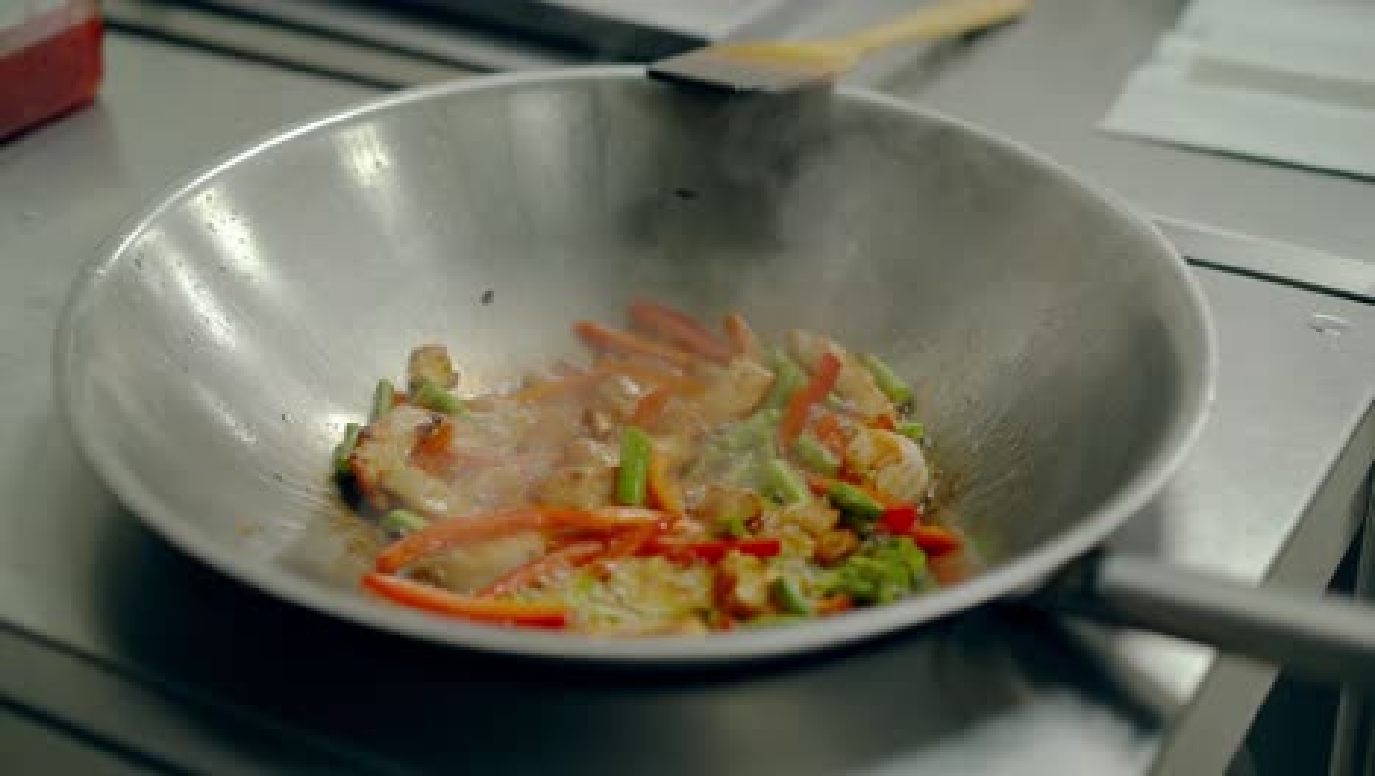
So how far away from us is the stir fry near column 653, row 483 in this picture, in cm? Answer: 81.8 cm
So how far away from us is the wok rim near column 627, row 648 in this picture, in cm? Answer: 63.4 cm
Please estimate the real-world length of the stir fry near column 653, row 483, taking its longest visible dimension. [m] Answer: 0.215 m
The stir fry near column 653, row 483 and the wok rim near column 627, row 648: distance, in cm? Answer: 18.8 cm
